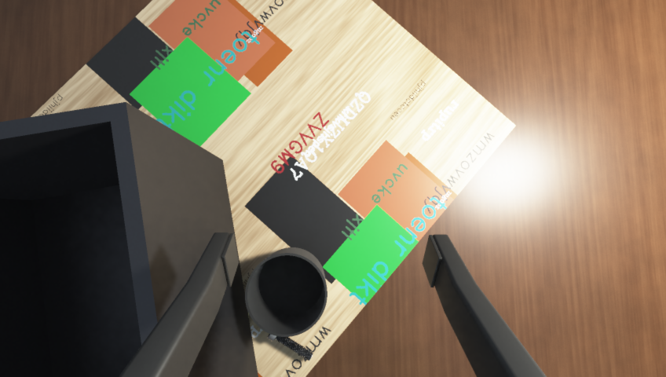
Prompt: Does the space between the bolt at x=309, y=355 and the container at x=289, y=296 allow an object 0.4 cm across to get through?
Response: Yes.

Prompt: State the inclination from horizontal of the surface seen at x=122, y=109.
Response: 1°.

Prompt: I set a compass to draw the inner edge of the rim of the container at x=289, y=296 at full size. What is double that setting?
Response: 6.0 cm.

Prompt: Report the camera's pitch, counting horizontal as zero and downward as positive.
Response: 84°.

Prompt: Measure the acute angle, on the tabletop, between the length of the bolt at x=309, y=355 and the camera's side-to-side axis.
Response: 32°.

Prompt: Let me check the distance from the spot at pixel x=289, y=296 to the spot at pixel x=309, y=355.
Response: 5.3 cm.

